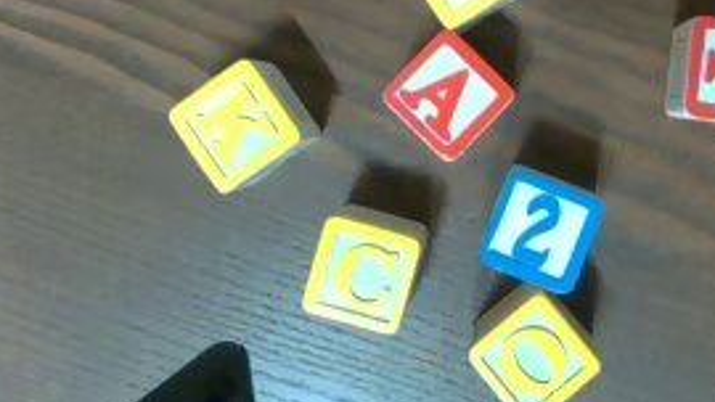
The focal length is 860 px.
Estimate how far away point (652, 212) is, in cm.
28.4
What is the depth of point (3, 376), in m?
0.286
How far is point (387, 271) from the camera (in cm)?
25.5
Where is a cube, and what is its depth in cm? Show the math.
Pixel: (446, 91)
Endpoints: (413, 132), (484, 61)
Size in pixels = sqrt((484 - 413)**2 + (132 - 61)**2) = 100 px
Actual size ~ 3.0 cm
Distance from the camera = focal length * actual size / size in pixels = 860 * 3.0 / 100 = 25.8 cm
